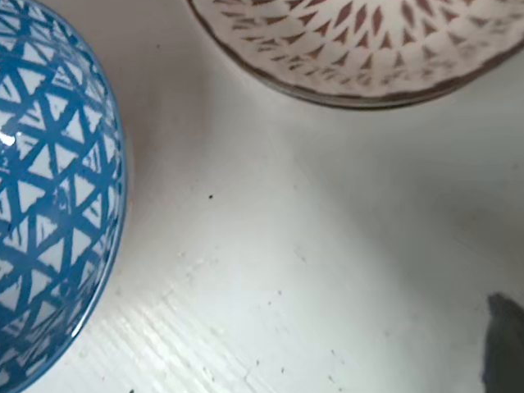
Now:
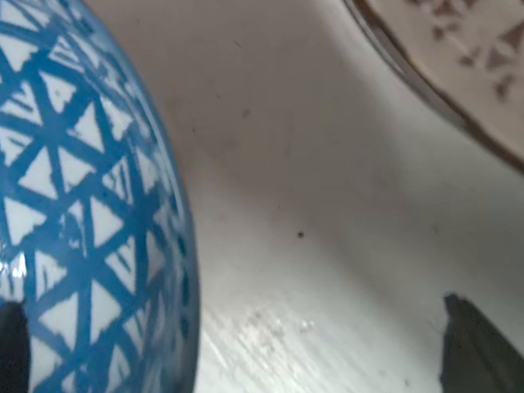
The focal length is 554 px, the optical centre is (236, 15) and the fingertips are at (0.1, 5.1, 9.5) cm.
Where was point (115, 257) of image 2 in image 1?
[89, 210]
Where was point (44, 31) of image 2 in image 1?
[50, 64]
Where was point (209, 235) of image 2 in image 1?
[153, 203]
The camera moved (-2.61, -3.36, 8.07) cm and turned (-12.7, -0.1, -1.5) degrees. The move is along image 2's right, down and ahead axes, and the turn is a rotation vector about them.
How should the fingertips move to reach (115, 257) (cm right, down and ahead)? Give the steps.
In image 1: (89, 210)
Lens distortion: small
Without the rotation = (89, 210) rotated by (12.7, 0.1, 1.5) degrees = (94, 76)
Disparity in y = 76 - 257 = -181 px
Pixels from centre = 76 - 15 = 61 px
Depth = (focal length * move down - pixels from centre * move ahead) / disparity = (554 * (-3.36) - 61 * 8.07) / (-181) = (-1861.44 - 492.27) / (-181) = -2353.71 / (-181) = 13.0 cm
Right of the camera ~ -2.8 cm
Down from the camera ~ 5.3 cm
Offset = (right, down, depth) - fingertips = (-2.8, 5.3, 13.0) - (0.1, 5.1, 9.5) = (-2.9, 0.2, 3.5) cm
Is that point where the fingertips would close? no
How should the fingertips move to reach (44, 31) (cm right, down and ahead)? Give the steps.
In image 1: (50, 64)
Lens distortion: small
Without the rotation = (50, 64) rotated by (12.7, 0.1, 1.5) degrees = (50, -64)
Disparity in y = -64 - 31 = -95 px
Pixels from centre = -64 - 15 = -79 px
Depth = (focal length * move down - pixels from centre * move ahead) / disparity = (554 * (-3.36) - (-79) * 8.07) / (-95) = (-1861.44 - (-637.53)) / (-95) = -1223.91 / (-95) = 12.9 cm
Right of the camera = (x - centre x) * depth / focal length = (44 - 236) * 12.9 / 554 = -4.5 cm
Down from the camera = (y - centre y) * depth / focal length = (31 - 15) * 12.9 / 554 = 0.4 cm
Offset = (right, down, depth) - fingertips = (-4.5, 0.4, 12.9) - (0.1, 5.1, 9.5) = (-4.6, -4.7, 3.4) cm
Is that point where the fingertips would close? no
